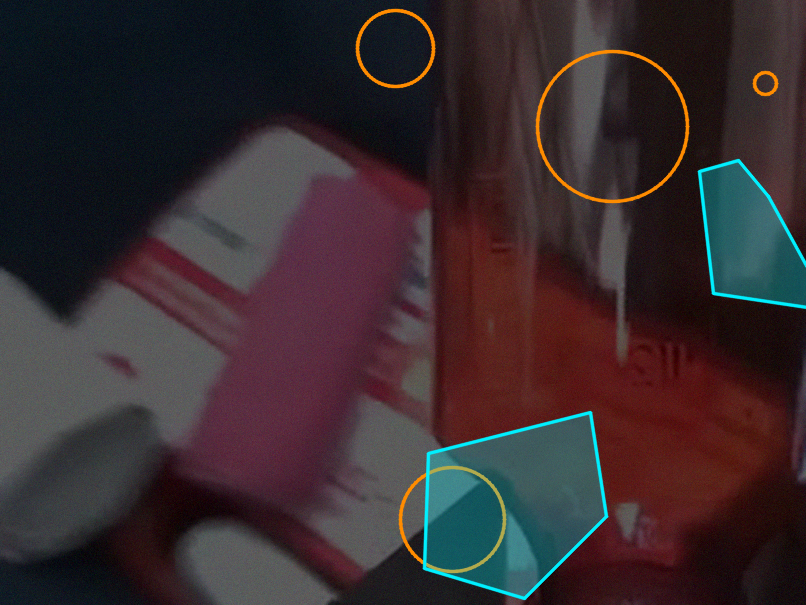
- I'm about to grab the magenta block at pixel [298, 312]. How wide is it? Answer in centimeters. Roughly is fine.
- 4cm
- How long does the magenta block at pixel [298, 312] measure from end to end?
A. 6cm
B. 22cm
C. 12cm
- C
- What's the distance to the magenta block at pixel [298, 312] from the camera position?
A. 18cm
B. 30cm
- B
